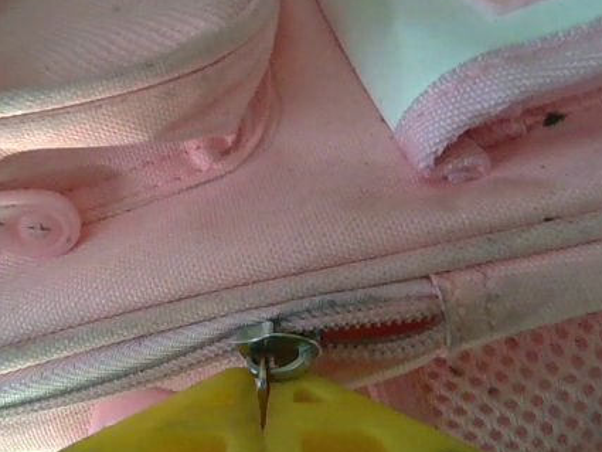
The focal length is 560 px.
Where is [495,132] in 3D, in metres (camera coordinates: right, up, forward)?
(0.040, 0.020, 0.120)

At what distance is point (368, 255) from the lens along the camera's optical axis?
11.0 centimetres

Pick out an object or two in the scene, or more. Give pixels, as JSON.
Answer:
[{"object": "metal zip slider", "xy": [276, 349]}]

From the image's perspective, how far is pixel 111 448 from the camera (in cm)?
6.6

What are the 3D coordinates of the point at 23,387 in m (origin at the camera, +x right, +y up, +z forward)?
(-0.056, -0.033, 0.110)

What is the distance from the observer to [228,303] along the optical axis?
10.7 centimetres

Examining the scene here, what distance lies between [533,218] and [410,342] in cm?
3.3

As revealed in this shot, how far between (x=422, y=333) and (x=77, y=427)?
7.4 cm

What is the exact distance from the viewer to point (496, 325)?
0.112 meters

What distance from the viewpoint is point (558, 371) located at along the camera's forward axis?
0.399ft

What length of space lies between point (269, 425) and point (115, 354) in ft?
0.160

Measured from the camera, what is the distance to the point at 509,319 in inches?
4.42

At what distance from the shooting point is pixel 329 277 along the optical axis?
0.353 ft

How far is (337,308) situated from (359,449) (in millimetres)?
37

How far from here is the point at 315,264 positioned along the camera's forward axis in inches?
4.31
